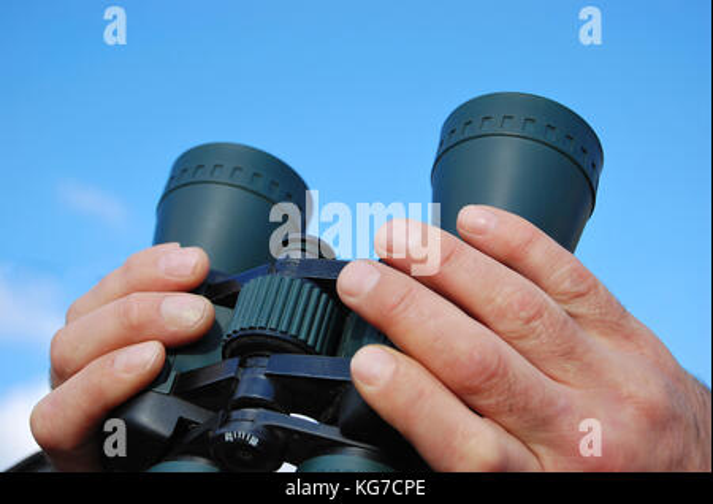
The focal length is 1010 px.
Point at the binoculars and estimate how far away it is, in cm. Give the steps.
Pixel: (298, 301)
Edges: (108, 468), (564, 106)
Span in pixels = sqrt((564 - 108)**2 + (468 - 106)**2) = 582 px
Actual span ~ 20.5 cm
Distance from the camera = focal length * actual span / span in pixels = 1010 * 20.5 / 582 = 35.6 cm
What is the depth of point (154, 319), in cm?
34.7
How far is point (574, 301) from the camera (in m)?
0.32
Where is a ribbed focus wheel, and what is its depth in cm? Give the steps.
Pixel: (284, 314)
Edges: (235, 309), (336, 320)
Span in pixels = sqrt((336 - 235)**2 + (320 - 309)**2) = 102 px
Actual span ~ 3.5 cm
Distance from the camera = focal length * actual span / span in pixels = 1010 * 3.5 / 102 = 34.7 cm
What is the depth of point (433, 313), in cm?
29.7
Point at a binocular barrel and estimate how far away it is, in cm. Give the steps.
Pixel: (518, 164)
Edges: (439, 143), (598, 183)
Span in pixels = sqrt((598 - 439)**2 + (183 - 143)**2) = 164 px
Actual span ~ 5.9 cm
Distance from the camera = focal length * actual span / span in pixels = 1010 * 5.9 / 164 = 36.3 cm
